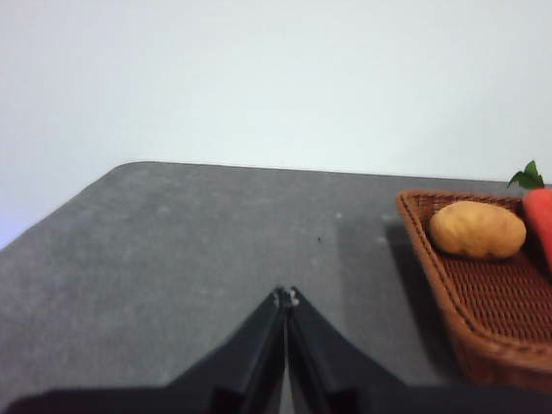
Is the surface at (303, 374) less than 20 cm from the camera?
Yes

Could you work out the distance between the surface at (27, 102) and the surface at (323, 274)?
The surface at (27, 102) and the surface at (323, 274) sit about 60.1 cm from each other.

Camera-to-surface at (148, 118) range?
The depth of the surface at (148, 118) is 75.5 cm.

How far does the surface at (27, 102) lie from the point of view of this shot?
The distance between the lens and the surface at (27, 102) is 75.2 cm.

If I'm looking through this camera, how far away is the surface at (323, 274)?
The surface at (323, 274) sits 45.4 cm from the camera.

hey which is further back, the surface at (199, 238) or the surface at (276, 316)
Of the surface at (199, 238) and the surface at (276, 316), the camera is farther from the surface at (199, 238).

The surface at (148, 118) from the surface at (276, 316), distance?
The actual distance between the surface at (148, 118) and the surface at (276, 316) is close to 70.3 cm.

